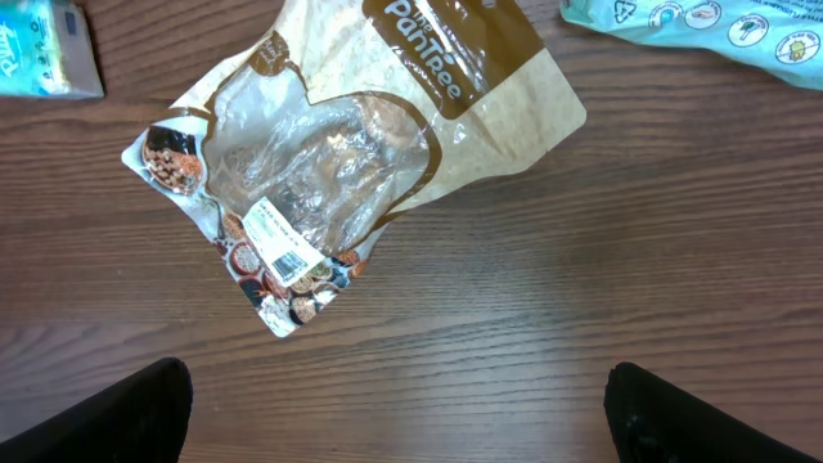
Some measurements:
How far forward until the jaws are level with the packet seen at (392, 100)? Tell me briefly.

Something like 14 centimetres.

